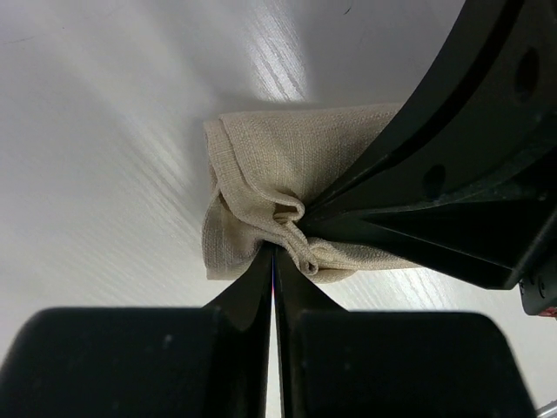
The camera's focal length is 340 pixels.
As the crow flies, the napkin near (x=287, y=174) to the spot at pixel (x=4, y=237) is 0.13 m.
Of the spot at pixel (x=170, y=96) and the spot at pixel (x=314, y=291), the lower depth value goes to the spot at pixel (x=314, y=291).
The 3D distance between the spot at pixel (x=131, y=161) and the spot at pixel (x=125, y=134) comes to 0.01 m.
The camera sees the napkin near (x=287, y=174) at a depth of 0.13 m.
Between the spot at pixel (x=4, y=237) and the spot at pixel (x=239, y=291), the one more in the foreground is the spot at pixel (x=239, y=291).
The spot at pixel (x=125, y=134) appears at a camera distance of 0.14 m.
